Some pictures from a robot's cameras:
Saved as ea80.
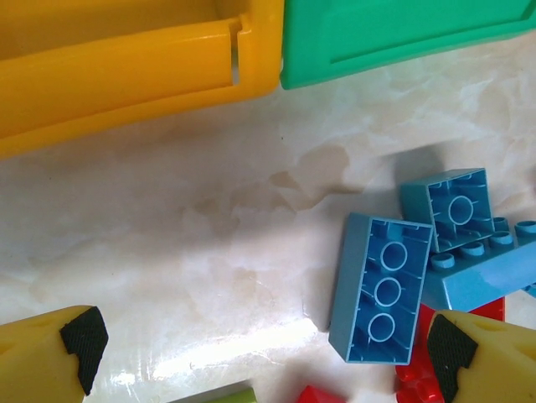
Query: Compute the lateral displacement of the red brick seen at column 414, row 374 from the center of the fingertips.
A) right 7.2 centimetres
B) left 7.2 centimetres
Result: A
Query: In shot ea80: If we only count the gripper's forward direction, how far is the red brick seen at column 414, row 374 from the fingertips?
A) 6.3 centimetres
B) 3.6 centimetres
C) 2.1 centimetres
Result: B
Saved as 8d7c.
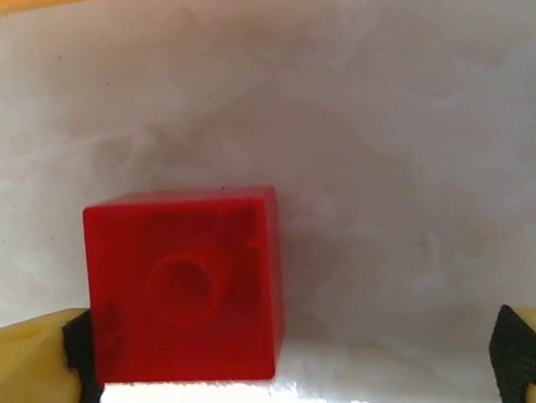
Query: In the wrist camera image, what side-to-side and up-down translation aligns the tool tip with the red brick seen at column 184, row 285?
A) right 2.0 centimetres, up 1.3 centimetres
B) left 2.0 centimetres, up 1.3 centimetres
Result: B
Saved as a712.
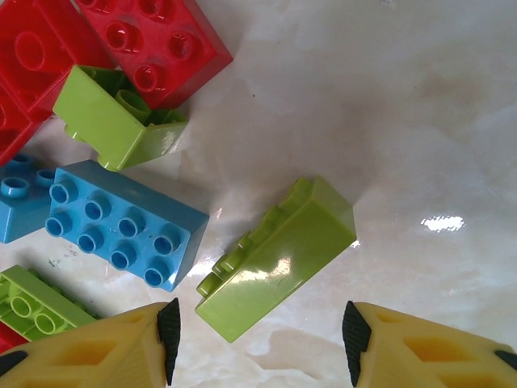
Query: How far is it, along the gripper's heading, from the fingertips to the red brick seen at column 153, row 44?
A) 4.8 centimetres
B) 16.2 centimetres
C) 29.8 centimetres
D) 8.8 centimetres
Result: A
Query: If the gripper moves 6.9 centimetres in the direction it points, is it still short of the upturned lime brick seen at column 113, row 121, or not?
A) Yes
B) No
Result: B
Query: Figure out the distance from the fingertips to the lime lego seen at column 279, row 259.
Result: 2.0 centimetres
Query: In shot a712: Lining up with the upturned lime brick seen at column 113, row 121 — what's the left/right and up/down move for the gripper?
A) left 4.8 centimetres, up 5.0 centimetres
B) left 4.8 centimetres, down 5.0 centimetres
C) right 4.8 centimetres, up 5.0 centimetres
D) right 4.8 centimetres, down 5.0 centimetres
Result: A
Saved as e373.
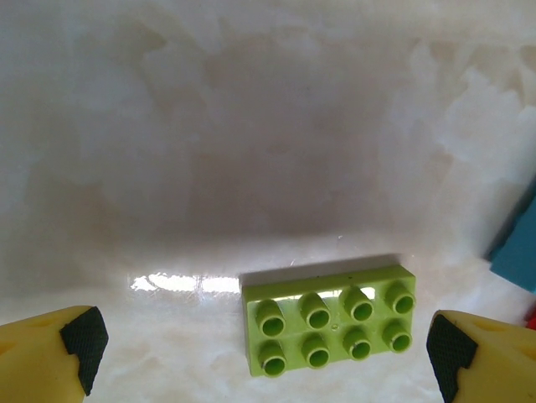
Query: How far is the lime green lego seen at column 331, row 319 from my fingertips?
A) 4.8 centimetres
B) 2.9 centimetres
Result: B
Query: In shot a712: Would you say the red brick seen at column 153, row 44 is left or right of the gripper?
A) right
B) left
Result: B
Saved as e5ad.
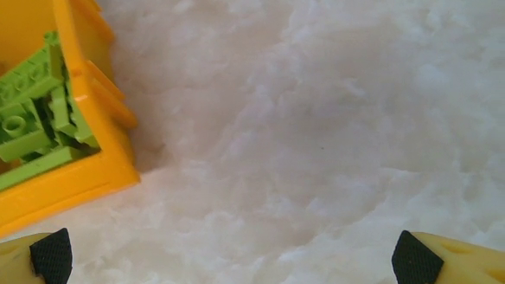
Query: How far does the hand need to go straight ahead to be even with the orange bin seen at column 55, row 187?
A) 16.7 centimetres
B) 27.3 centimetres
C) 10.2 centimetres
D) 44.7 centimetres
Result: C
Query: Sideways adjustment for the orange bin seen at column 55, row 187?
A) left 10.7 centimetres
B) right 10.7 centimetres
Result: A
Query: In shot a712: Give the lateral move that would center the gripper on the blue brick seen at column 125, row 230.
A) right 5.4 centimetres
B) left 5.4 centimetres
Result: B
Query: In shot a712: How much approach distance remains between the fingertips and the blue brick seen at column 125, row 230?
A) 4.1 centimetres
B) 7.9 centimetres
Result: A
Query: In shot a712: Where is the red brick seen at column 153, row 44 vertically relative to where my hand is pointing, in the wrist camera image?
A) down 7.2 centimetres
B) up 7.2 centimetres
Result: B
